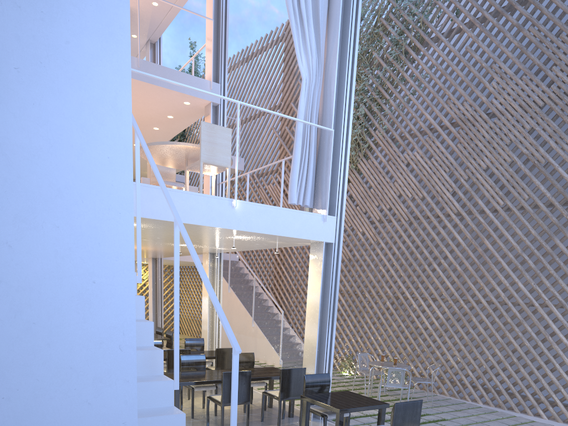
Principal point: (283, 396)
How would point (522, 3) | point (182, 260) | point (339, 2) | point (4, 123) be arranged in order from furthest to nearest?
point (182, 260), point (522, 3), point (339, 2), point (4, 123)

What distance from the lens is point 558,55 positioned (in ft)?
11.2

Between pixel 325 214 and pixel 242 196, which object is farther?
pixel 242 196

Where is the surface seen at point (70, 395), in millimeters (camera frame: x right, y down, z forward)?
(-276, -2, 589)

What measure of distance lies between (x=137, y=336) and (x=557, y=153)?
362 centimetres

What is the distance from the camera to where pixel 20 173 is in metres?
0.51

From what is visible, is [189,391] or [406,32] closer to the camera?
[189,391]

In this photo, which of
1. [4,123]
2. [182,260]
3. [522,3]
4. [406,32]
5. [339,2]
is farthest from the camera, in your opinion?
[182,260]

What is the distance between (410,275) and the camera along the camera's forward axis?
4.65 meters

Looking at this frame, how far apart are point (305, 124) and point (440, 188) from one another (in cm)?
192

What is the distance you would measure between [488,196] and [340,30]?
6.11 ft

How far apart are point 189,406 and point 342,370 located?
90.7 inches

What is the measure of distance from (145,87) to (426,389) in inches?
148

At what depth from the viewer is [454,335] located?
4.28m

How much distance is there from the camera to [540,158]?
3563 mm

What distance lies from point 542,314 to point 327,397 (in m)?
2.22

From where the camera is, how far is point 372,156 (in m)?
4.80

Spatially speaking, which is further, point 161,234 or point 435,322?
point 435,322

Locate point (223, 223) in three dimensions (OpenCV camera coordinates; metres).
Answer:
(-0.34, -0.98, 2.60)

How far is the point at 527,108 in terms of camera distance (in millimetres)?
3600

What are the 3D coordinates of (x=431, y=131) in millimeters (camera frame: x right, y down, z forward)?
(1397, -2507, 4312)

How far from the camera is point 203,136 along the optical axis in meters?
2.58

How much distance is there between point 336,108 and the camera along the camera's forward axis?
9.53 ft
